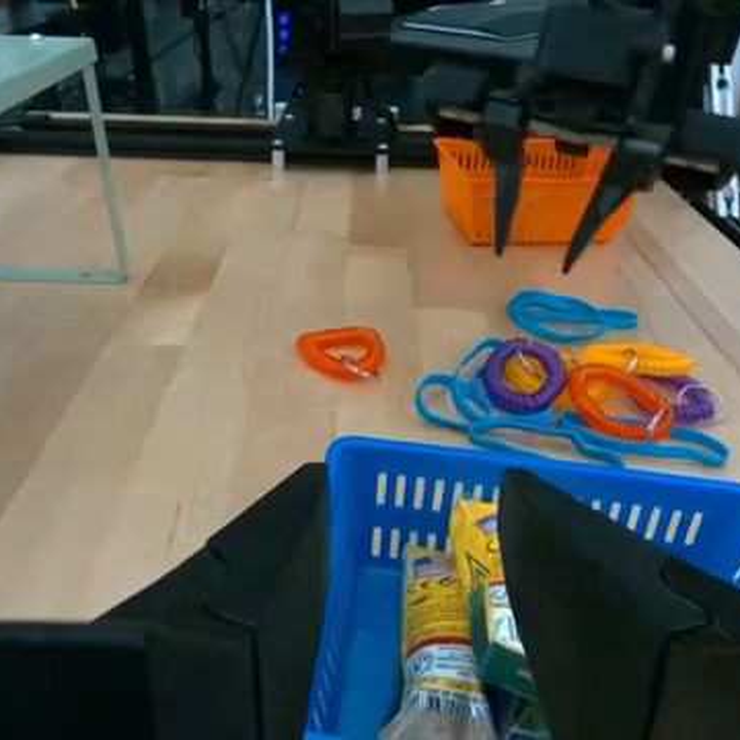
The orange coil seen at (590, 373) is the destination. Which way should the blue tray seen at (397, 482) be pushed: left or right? right
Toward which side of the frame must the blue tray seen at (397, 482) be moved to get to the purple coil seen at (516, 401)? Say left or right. right
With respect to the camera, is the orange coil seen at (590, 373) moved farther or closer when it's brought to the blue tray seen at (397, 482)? closer
